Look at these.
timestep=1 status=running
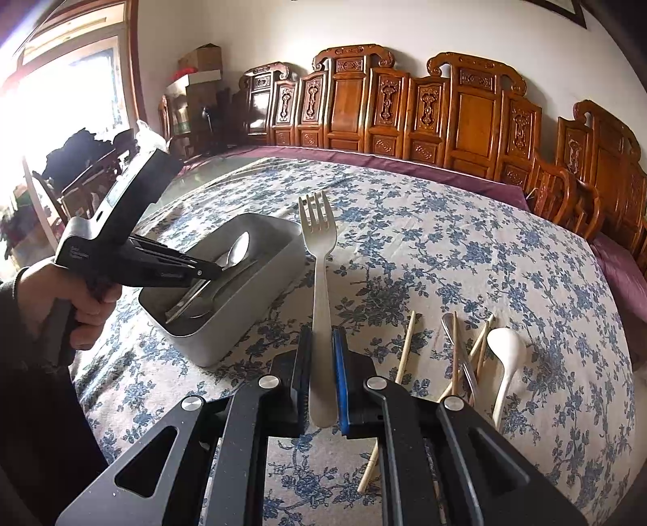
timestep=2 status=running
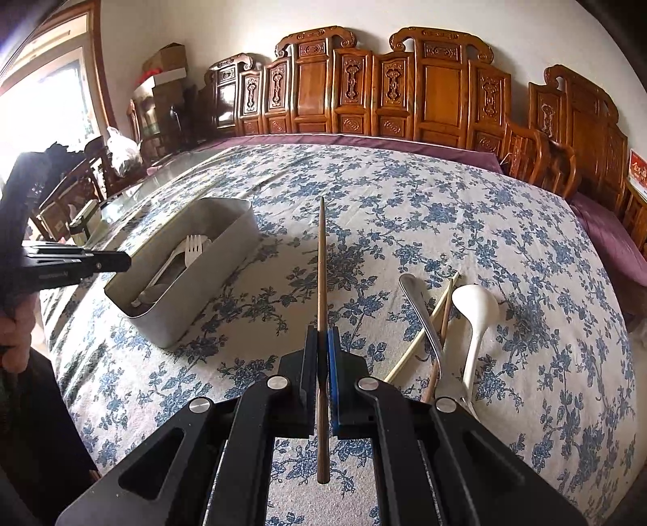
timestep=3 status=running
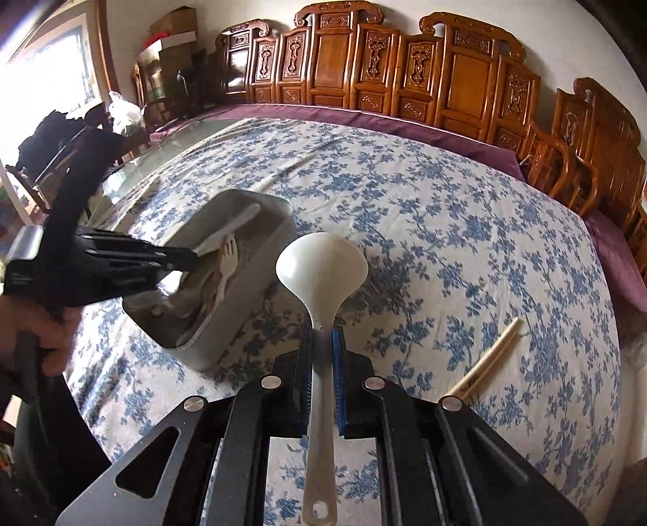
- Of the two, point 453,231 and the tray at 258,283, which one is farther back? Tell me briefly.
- Point 453,231, I'd say.
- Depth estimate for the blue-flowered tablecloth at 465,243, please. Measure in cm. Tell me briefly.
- 30.7 centimetres.
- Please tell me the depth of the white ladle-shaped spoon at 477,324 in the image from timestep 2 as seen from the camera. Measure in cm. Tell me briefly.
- It's 18.5 centimetres away.
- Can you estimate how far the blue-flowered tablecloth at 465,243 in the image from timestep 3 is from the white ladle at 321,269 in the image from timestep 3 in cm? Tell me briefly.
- About 27.1 centimetres, straight-line.
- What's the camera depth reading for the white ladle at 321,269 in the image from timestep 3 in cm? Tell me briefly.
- I'd estimate 13.1 centimetres.
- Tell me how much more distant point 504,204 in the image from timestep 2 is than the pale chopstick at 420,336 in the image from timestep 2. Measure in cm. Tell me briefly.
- By about 16.1 centimetres.
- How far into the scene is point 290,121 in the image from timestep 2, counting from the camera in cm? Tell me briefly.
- About 128.2 centimetres from the camera.
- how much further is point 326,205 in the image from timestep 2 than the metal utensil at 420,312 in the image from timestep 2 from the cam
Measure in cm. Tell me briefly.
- Roughly 16.7 centimetres farther from the camera.
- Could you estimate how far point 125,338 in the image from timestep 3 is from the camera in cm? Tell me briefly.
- That's 22.9 centimetres.
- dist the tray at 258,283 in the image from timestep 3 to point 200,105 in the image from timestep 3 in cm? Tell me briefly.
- The distance is about 185.3 centimetres.
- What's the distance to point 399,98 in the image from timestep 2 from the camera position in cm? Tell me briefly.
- 96.2 centimetres, roughly.
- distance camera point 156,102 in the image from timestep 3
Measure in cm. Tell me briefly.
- About 110.7 centimetres from the camera.
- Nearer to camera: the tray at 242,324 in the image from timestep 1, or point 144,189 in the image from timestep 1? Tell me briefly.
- That's point 144,189 in the image from timestep 1.
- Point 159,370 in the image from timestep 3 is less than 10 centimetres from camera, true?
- No
